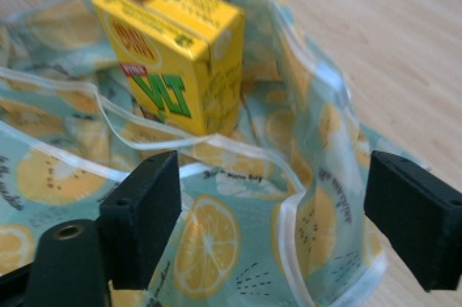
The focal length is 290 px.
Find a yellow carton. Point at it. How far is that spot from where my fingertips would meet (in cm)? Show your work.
Where the fingertips would meet: at (272, 166), depth ≈ 11.2 cm
Yellow carton: at (176, 32), depth ≈ 13.0 cm
Ahead = object depth − fingertip depth = 13.0 − 11.2 = 1.8 cm
Right of the fingertips ≈ -4.2 cm
Down from the fingertips ≈ -6.1 cm
Distance = √(ahead² + right² + down²) = √(1.8² + (-4.2)² + (-6.1)²) = 7.6 cm
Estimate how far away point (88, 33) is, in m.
0.219
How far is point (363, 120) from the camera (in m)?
0.242
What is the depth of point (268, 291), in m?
0.164
